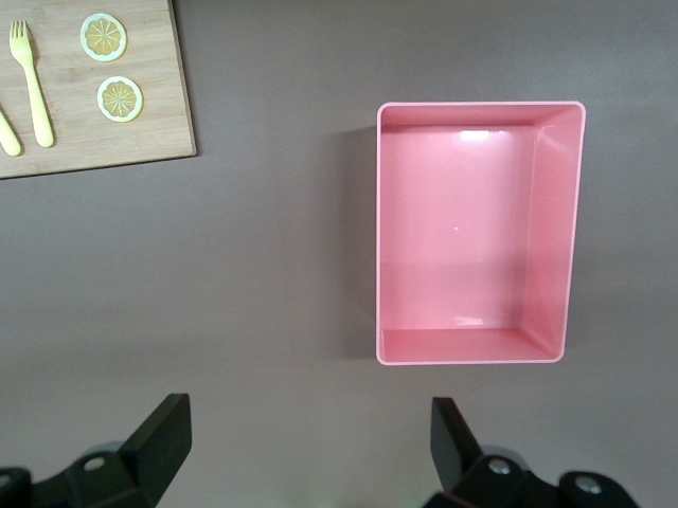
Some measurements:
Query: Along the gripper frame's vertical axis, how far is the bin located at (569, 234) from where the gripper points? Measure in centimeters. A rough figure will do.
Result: 5 up
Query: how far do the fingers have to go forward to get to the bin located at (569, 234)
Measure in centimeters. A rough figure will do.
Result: 34
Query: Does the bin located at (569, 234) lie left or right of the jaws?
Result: right
